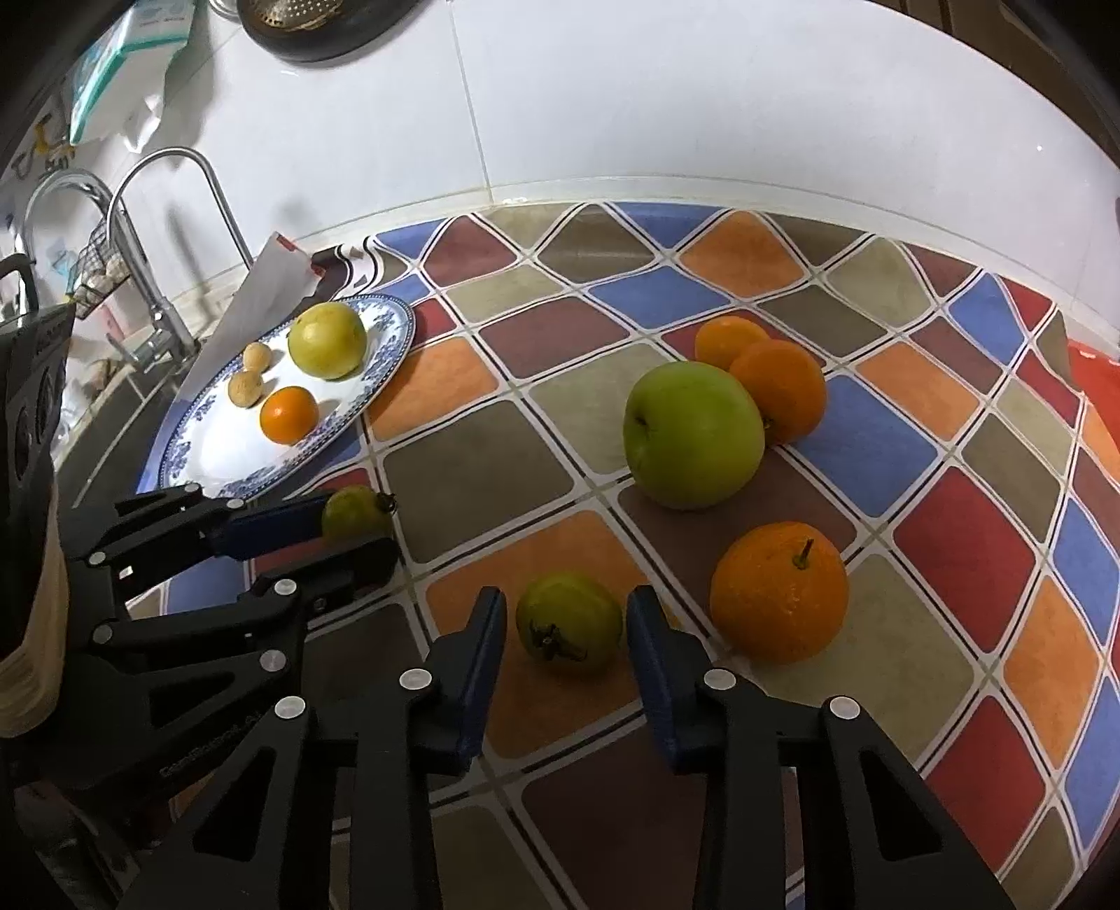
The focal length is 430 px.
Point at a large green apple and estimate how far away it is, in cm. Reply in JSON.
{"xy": [694, 437], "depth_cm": 12.3}
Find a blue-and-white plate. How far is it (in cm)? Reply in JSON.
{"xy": [219, 446], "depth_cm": 22.0}
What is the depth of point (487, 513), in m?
0.16
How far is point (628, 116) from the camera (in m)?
0.23
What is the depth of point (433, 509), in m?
0.17
